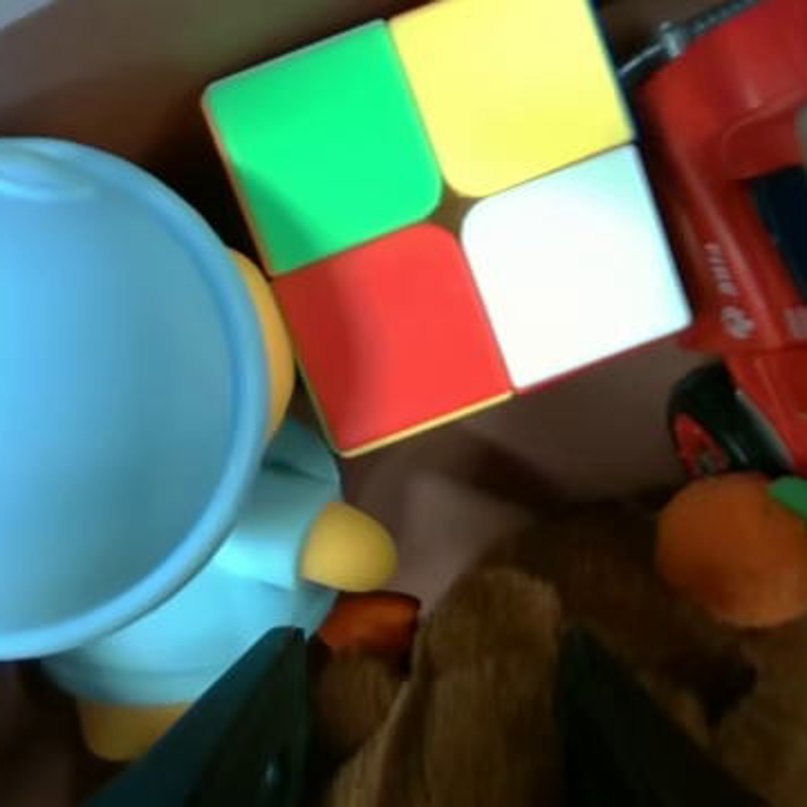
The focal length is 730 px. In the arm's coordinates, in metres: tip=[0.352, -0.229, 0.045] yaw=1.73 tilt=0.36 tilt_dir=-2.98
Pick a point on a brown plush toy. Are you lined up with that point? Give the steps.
Brown plush toy: at (438, 731)
Going straight down, the gripper lands at: (430, 662)
Offset right in the image ≈ 0.002 m
Offset up in the image ≈ -0.002 m
Image right, in the arm's axes = (cos(yaw), sin(yaw)) = (cos(1.73), sin(1.73)) = (-0.159, 0.987)
Image up, in the arm's axes = (-sin(yaw), cos(yaw)) = (-0.987, -0.159)
Move = offset right × image right + offset up × image up = 0.002 × (-0.159, 0.987) + (-0.002) × (-0.987, -0.159) = (0.002, 0.002) m
Goal = tip + move = (0.352, -0.229) + (0.002, 0.002) = (0.354, -0.227) m
Length of the move = √(0.002² + 0.002²) = 0.003 m
Lined up (within 0.02 m)? 0.003 < 0.02, so yes
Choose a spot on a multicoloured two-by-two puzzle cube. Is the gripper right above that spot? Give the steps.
Multicoloured two-by-two puzzle cube: at (431, 158)
Going straight down, the gripper lands at: (430, 662)
Offset right in the image ≈ -0.001 m
Offset up in the image ≈ 0.064 m
Image right, in the arm's axes = (cos(yaw), sin(yaw)) = (cos(1.73), sin(1.73)) = (-0.159, 0.987)
Image up, in the arm's axes = (-sin(yaw), cos(yaw)) = (-0.987, -0.159)
Move = offset right × image right + offset up × image up = -0.001 × (-0.159, 0.987) + 0.064 × (-0.987, -0.159) = (-0.063, -0.011) m
Goal = tip + move = (0.352, -0.229) + (-0.063, -0.011) = (0.289, -0.240) m
Length of the move = √((-0.063)² + (-0.011)²) = 0.064 m
Lined up (within 0.02 m)? 0.064 ≥ 0.02, so no
